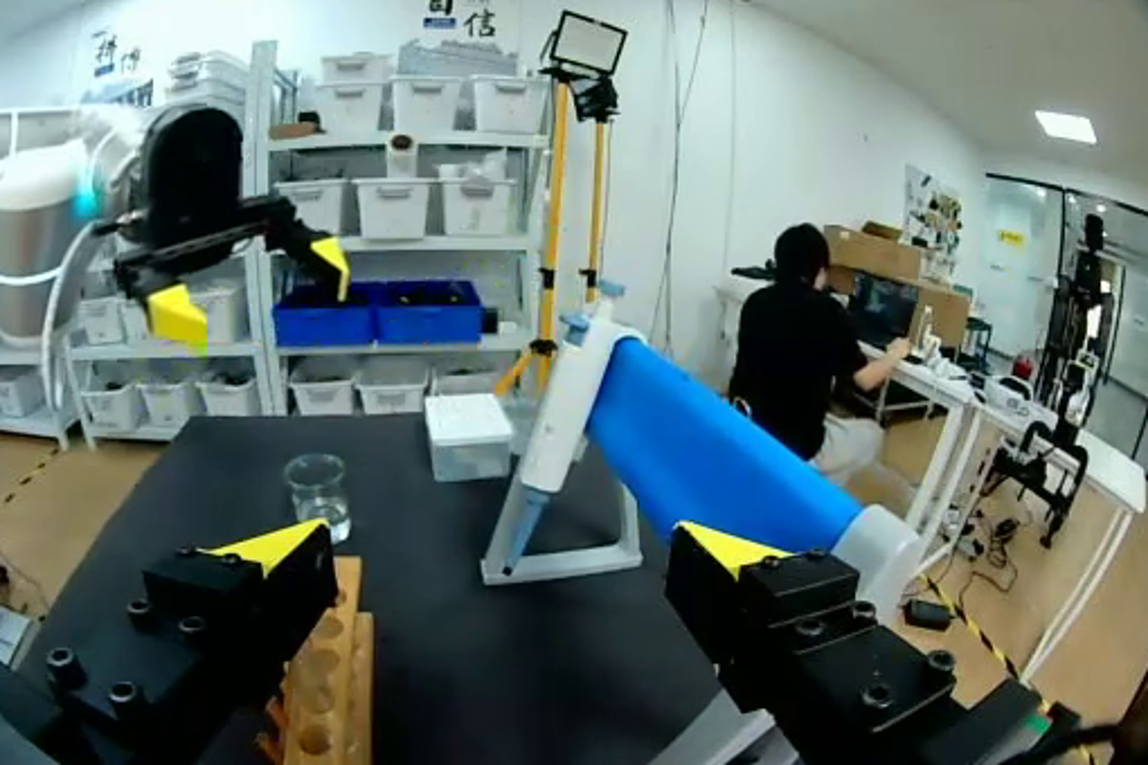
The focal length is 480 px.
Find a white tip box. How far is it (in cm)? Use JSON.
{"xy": [467, 437], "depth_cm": 58.9}
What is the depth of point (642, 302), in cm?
259.3
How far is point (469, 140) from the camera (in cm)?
168.4
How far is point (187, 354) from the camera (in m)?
1.741
